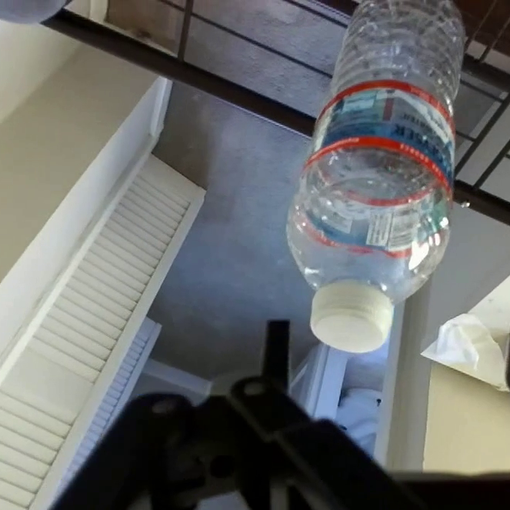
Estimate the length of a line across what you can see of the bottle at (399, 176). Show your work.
Physical size ≈ 5.8 cm
Edges: (302, 168), (453, 181)
Size in the image = √((453 - 302)² + (181 - 168)²) = 152 px
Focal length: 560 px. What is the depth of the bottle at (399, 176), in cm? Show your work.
Depth = focal length · physical size / size in the image = 560 · 5.8 / 152 = 21.4 cm
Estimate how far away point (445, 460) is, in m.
1.216
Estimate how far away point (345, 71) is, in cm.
24.6
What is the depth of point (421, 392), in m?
1.341
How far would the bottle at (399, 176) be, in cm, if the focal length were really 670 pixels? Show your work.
Depth = focal length · physical size / size in the image = 670 · 5.8 / 152 = 25.6 cm
